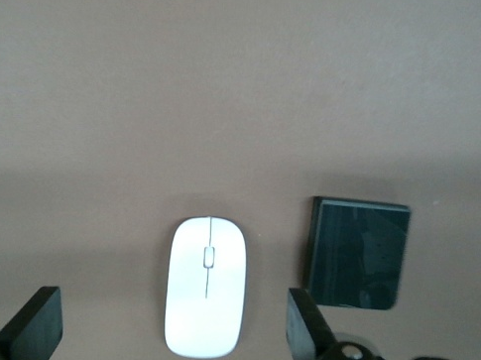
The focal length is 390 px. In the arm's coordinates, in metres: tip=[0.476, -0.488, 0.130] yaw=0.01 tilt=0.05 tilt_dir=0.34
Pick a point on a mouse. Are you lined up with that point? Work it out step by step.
Mouse: pixel (207, 260)
Spot straight below the gripper: (177, 239)
Error right in the image: about 0.022 m
Error up in the image: about -0.016 m
Image right, in the arm's axes = (cos(yaw), sin(yaw)) = (cos(0.01), sin(0.01)) = (1.000, 0.010)
Image up, in the arm's axes = (-sin(yaw), cos(yaw)) = (-0.010, 1.000)
Move = error right * image right + error up * image up = 0.022 * (1.000, 0.010) + (-0.016) * (-0.010, 1.000) = (0.022, -0.016) m
Target = tip + move = (0.476, -0.488) + (0.022, -0.016) = (0.498, -0.504) m
Length of the move = sqrt(0.022^2 + (-0.016)^2) = 0.027 m
Lined up (within 0.02 m)? 0.027 >= 0.02, so no
